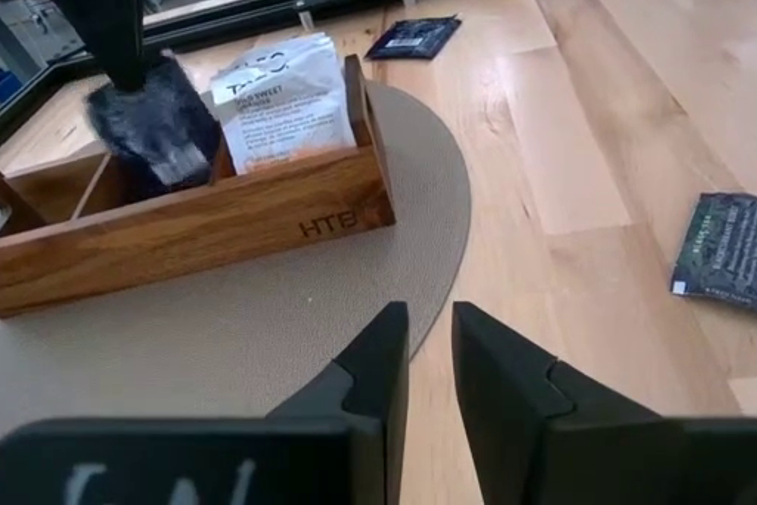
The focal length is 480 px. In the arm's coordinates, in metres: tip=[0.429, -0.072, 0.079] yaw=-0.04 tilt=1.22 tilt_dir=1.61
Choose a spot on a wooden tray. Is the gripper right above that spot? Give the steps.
Wooden tray: pixel (77, 247)
Spot straight below the gripper: (468, 477)
Error right in the image ≈ -0.180 m
Error up in the image ≈ 0.111 m
Image right, in the arm's axes = (cos(yaw), sin(yaw)) = (cos(-0.04), sin(-0.04)) = (0.999, -0.040)
Image up, in the arm's axes = (-sin(yaw), cos(yaw)) = (0.040, 0.999)
Move = error right × image right + error up × image up = -0.180 × (0.999, -0.040) + 0.111 × (0.040, 0.999) = (-0.175, 0.118) m
Target = tip + move = (0.429, -0.072) + (-0.175, 0.118) = (0.254, 0.046) m
Distance to move = √((-0.175)² + 0.118²) = 0.211 m
Lined up (within 0.02 m)? 0.211 ≥ 0.02, so no
